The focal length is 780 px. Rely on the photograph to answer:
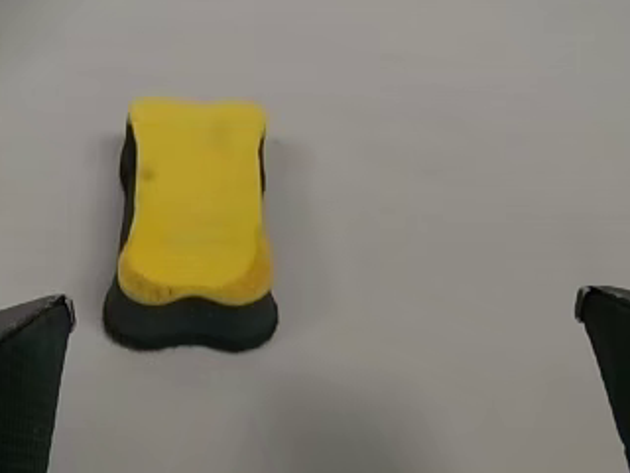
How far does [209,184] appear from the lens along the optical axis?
0.573 feet

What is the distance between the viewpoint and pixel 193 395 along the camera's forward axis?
0.153 meters

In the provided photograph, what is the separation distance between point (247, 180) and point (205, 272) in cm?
3.0

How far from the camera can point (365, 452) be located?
149 millimetres

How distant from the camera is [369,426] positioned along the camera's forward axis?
0.154 metres

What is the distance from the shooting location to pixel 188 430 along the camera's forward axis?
0.146 metres

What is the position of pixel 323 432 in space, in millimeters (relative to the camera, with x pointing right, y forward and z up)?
(2, 151, -38)

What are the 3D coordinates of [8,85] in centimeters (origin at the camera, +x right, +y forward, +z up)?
(-8.8, 21.8, 4.4)

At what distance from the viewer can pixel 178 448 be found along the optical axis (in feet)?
0.467

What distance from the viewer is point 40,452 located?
0.287 feet

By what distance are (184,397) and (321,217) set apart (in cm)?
6.5

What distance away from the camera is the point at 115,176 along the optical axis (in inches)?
7.78

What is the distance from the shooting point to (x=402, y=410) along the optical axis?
157 millimetres

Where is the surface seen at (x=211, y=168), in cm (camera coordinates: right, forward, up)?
(-2.4, 17.8, 1.6)
